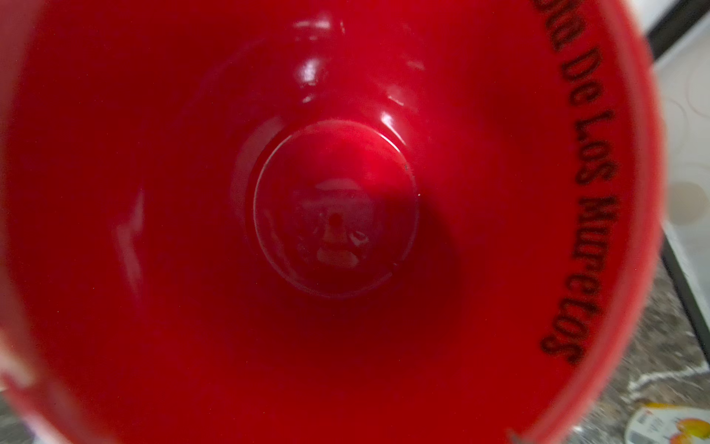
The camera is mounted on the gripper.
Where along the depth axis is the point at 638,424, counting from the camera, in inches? 9.6in
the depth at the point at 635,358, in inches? 10.8in
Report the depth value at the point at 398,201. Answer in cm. 11.6cm
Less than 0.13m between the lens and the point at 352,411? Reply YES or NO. YES
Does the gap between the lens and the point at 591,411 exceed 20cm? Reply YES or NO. YES
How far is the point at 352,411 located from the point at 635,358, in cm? 39.0cm
